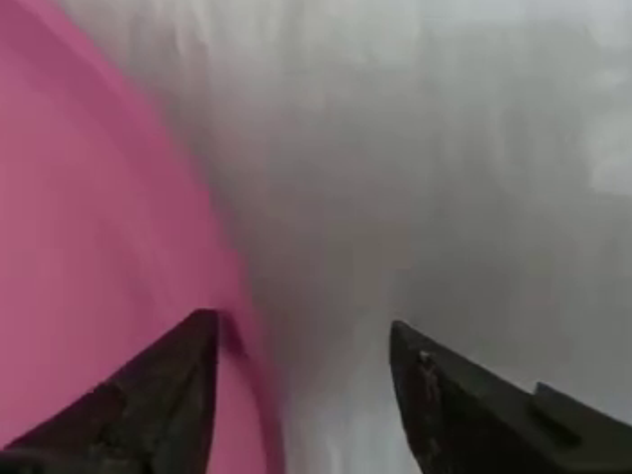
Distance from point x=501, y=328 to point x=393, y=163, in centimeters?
3.3 cm.
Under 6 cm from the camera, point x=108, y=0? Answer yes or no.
No.
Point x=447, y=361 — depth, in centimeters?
8.6 cm.
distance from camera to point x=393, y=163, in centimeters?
10.1 cm.
